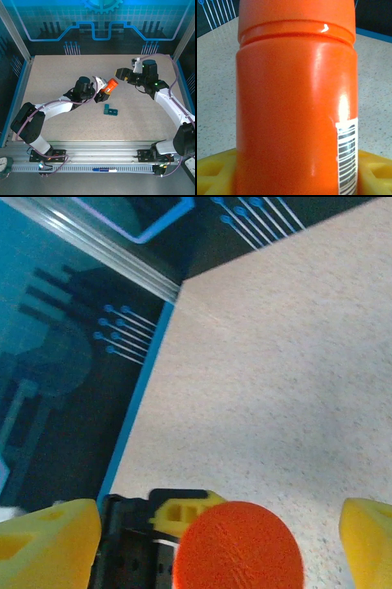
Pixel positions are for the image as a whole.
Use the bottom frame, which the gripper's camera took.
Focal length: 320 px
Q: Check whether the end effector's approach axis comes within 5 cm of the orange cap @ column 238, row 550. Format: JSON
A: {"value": true}
